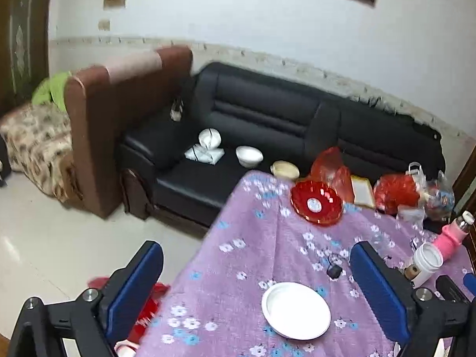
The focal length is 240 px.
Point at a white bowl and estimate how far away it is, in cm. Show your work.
Location: (250, 156)
Endpoints: (237, 157), (263, 157)
Apparent size = 263 − 237 = 26 px
Real size ≈ 14.8 cm
Depth = focal length × real size / apparent size = 240 × 14.8 / 26 = 136.6 cm
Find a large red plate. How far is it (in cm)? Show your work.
Location: (315, 201)
Endpoints: (295, 185), (338, 219)
Apparent size = √((338 − 295)² + (219 − 185)²) = 55 px
Real size ≈ 16.3 cm
Depth = focal length × real size / apparent size = 240 × 16.3 / 55 = 71.1 cm
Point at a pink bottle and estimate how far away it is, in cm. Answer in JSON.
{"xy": [454, 232], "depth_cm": 52.1}
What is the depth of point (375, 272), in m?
0.085
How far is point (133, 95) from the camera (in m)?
1.142
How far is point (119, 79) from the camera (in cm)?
98.5
